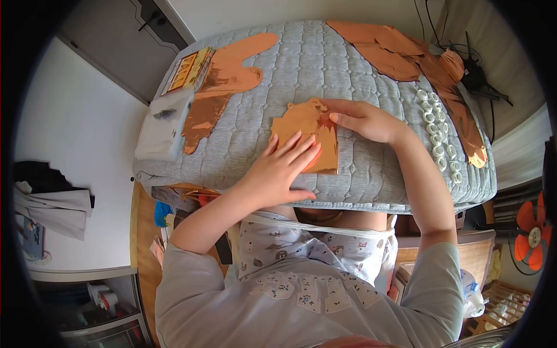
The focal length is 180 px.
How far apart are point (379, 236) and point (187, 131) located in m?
0.63

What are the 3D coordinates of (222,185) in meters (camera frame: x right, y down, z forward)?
(-0.142, 0.011, 0.389)

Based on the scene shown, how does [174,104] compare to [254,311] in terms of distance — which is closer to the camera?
[254,311]

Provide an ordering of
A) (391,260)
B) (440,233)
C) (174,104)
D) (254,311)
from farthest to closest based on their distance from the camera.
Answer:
1. (391,260)
2. (174,104)
3. (440,233)
4. (254,311)

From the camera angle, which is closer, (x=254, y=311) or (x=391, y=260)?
(x=254, y=311)

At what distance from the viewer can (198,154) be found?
0.39 m

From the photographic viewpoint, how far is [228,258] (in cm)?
67.9

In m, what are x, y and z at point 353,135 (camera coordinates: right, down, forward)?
(0.138, -0.092, 0.334)

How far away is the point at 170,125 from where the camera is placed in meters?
0.41

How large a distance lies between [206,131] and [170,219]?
0.60m

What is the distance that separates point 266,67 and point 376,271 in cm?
68.6

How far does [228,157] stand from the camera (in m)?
0.37

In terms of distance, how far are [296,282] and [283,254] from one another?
0.607 feet

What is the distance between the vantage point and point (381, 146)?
0.32m

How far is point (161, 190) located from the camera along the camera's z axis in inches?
22.94

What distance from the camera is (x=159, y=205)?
1.04 metres

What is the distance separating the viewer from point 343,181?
0.32 metres

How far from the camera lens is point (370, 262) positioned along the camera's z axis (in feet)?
1.47

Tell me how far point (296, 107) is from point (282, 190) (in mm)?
186

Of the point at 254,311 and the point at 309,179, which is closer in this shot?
the point at 254,311

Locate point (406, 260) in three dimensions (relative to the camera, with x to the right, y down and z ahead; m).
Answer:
(0.497, 0.327, 0.552)

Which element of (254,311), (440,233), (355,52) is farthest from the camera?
(355,52)

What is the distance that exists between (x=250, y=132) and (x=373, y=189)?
0.28 m
